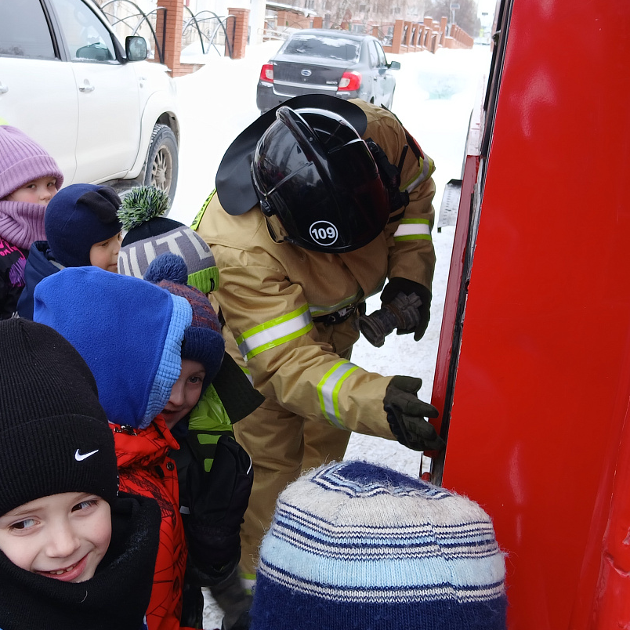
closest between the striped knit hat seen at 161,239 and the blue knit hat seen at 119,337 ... The blue knit hat.
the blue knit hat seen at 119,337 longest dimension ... 22.5 centimetres.
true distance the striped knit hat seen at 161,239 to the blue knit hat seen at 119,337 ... 41.1 centimetres.
